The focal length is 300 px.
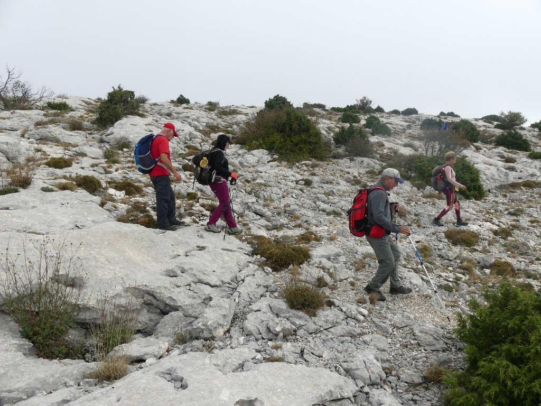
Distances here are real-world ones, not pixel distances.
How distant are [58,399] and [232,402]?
1.69m

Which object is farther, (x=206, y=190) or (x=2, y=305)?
(x=206, y=190)

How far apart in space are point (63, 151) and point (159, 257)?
9.15m

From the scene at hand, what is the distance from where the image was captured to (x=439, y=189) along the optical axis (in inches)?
389

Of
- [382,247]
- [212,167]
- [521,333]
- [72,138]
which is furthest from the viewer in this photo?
[72,138]

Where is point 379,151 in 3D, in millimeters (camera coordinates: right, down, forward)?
(7091, -3348, 19234)

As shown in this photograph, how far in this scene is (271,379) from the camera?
335 centimetres

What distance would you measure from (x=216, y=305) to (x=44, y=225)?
3.88 m

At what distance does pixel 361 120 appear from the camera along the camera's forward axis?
29.2 meters

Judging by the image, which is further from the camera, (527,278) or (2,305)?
(527,278)

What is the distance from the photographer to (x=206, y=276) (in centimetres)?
551

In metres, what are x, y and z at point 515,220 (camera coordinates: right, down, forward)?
(9.04, 0.63, 10.92)

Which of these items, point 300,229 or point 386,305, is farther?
point 300,229

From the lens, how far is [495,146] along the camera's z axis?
898 inches

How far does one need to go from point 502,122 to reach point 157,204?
37.7 meters

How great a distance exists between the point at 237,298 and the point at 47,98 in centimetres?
2787

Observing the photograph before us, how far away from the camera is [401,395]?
11.8ft

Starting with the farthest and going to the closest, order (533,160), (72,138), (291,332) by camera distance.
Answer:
(533,160) → (72,138) → (291,332)

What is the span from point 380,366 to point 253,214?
6383 millimetres

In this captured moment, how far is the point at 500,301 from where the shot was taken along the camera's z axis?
3717mm

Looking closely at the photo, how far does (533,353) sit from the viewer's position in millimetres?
2959

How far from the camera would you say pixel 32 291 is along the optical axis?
3.97 metres

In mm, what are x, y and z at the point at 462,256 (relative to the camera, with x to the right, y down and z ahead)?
(5144, 1436, 7926)
